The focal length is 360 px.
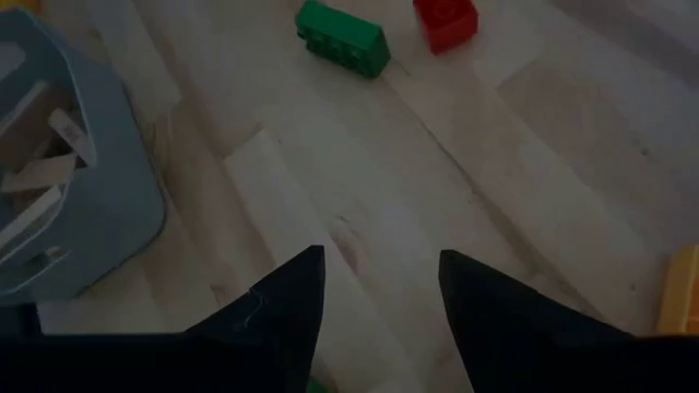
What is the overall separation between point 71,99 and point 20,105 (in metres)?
0.033

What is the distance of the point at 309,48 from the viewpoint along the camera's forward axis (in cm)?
26.7

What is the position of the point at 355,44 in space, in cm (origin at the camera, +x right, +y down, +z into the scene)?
(0.2, -9.8, 22.5)

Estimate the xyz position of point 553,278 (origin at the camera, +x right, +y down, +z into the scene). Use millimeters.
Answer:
(108, 44, 190)

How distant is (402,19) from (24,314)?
1.260 feet

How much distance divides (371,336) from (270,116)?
0.569ft

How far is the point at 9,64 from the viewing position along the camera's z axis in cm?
29.1

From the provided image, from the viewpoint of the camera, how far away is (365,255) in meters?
0.223

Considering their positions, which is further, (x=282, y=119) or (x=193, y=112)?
(x=193, y=112)

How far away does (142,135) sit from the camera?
0.304 meters

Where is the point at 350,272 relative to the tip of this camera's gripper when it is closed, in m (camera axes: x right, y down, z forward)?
(-0.012, 0.028, 0.114)

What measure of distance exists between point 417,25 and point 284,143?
0.420 feet

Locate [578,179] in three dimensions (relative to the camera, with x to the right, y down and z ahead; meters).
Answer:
(0.127, -0.010, 0.199)

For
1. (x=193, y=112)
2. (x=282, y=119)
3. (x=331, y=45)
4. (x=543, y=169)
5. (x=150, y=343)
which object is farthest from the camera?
(x=193, y=112)

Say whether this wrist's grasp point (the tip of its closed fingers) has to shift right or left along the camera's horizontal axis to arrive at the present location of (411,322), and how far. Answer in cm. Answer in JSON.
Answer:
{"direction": "right", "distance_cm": 2.3}

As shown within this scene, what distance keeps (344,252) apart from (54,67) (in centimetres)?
30.1

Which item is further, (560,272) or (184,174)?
(184,174)

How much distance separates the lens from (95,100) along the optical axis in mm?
264

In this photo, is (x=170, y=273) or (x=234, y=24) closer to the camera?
(x=170, y=273)

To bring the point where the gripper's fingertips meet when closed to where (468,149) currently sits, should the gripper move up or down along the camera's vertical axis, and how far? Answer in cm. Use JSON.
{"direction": "up", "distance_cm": 4.9}

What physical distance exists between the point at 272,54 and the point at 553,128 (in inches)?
8.36

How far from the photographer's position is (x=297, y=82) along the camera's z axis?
0.891 ft

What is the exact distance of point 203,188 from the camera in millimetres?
271

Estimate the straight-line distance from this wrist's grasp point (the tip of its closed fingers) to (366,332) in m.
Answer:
0.119

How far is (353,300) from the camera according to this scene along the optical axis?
21.8 centimetres

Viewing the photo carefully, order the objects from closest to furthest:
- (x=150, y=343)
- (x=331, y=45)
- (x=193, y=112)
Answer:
(x=150, y=343) → (x=331, y=45) → (x=193, y=112)

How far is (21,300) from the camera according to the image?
241 millimetres
